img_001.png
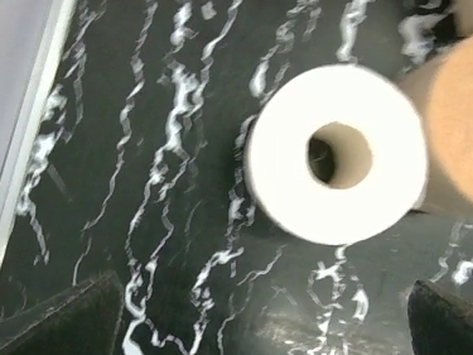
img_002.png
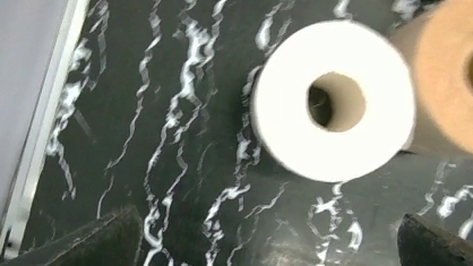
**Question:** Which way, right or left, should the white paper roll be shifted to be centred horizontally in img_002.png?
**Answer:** left

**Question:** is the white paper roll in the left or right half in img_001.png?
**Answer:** right

